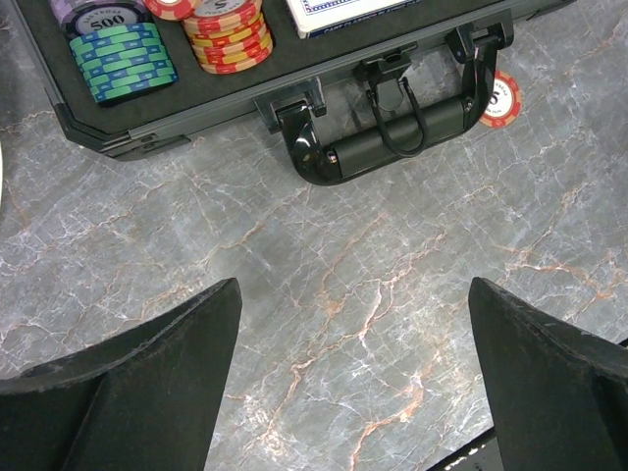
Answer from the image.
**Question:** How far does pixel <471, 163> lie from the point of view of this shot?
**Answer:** 11.2 in, roughly.

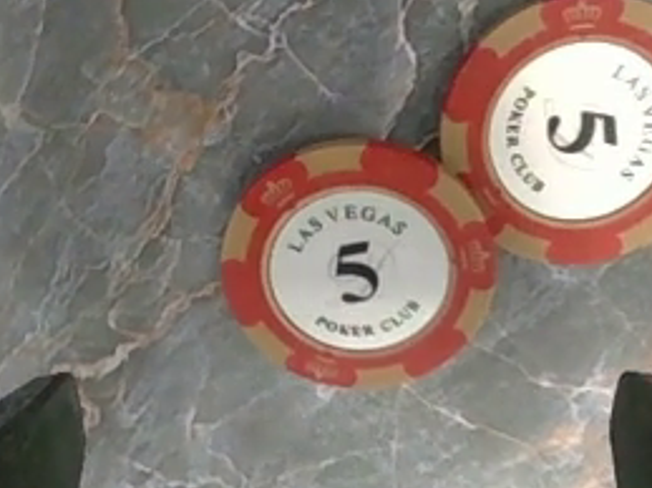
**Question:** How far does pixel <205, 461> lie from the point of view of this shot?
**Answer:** 6.9 in, roughly.

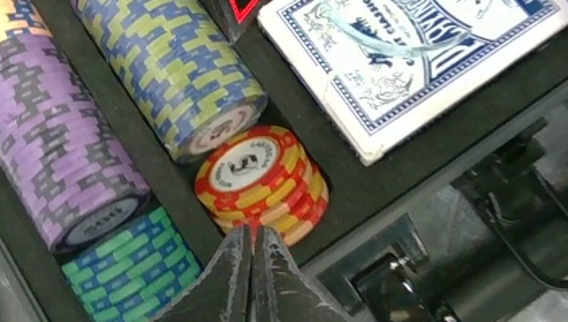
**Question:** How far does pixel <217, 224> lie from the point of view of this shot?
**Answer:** 7.7 in, roughly.

